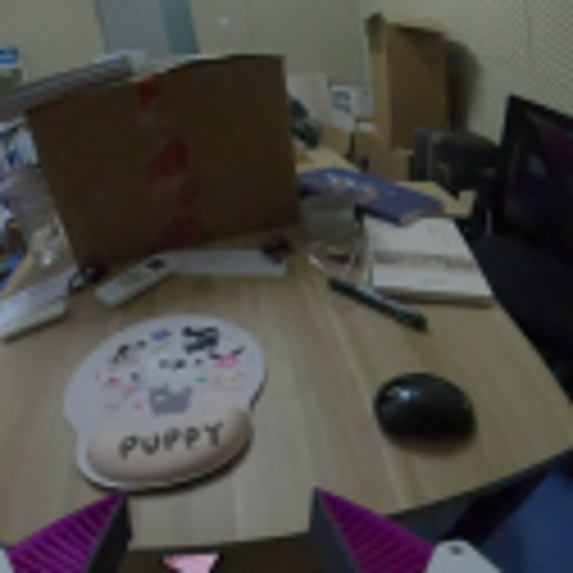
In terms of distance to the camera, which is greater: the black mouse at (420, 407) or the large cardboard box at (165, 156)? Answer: The large cardboard box
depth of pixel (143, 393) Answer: 39.4 cm
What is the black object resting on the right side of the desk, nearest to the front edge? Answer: A computer mouse
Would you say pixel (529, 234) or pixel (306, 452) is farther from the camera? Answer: Pixel (529, 234)
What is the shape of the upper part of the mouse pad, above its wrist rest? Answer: Rounded, roughly circular
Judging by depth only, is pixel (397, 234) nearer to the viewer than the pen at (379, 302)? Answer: No
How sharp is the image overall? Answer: The image is blurry and low in resolution, with little fine detail visible.
